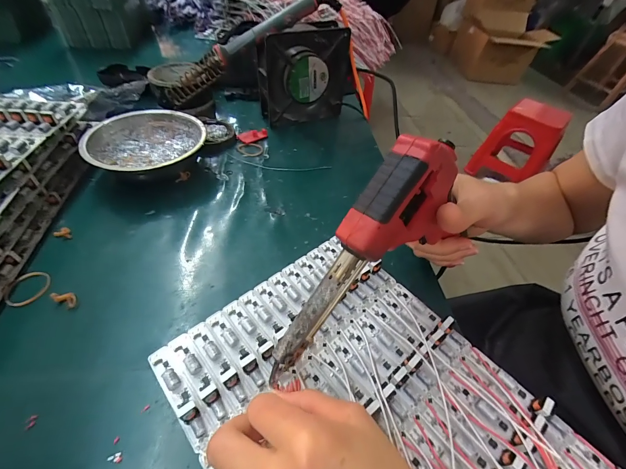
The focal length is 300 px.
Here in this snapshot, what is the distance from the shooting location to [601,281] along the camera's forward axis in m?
0.24

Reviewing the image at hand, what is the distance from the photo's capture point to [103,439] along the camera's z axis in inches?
7.25

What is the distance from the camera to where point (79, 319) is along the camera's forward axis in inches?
9.21

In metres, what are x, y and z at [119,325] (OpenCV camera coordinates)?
(-0.149, 0.070, 0.230)

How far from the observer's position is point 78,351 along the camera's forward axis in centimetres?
21.6

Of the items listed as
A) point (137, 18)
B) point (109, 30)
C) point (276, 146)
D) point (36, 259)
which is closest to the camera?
point (36, 259)

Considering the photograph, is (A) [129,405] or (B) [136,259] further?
(B) [136,259]

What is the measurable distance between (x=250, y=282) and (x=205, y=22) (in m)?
0.82

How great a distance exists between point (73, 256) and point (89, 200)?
84mm

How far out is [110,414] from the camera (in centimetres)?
19.3

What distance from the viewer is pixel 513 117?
1484mm

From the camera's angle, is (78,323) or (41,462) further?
(78,323)

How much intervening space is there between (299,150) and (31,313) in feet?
1.04

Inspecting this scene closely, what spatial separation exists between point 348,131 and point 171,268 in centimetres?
32.2

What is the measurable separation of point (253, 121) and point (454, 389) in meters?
0.41

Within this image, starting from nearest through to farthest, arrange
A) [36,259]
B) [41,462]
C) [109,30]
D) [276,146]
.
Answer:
[41,462] → [36,259] → [276,146] → [109,30]

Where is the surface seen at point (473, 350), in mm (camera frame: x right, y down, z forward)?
(126, 91, 235)

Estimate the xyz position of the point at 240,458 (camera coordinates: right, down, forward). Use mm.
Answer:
(-33, 102, 137)

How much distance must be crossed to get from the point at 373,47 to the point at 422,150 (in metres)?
0.58

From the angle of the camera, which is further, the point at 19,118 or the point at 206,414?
the point at 19,118

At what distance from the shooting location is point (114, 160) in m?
0.35

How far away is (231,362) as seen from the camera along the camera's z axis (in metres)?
0.22

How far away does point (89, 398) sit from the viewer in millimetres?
197
